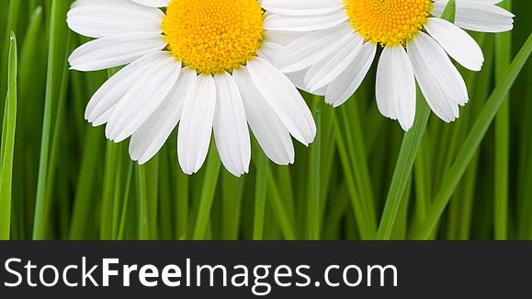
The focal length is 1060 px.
The physical width of the white daisy petal @ (231, 126) comes out to 0.5 centimeters.
The maximum extent of the white daisy petal @ (231, 126) is roughly 1.5 centimeters.
Straight-line distance, the white daisy petal @ (231, 126) to the chamomile flower @ (191, 48): 1.3 centimeters.
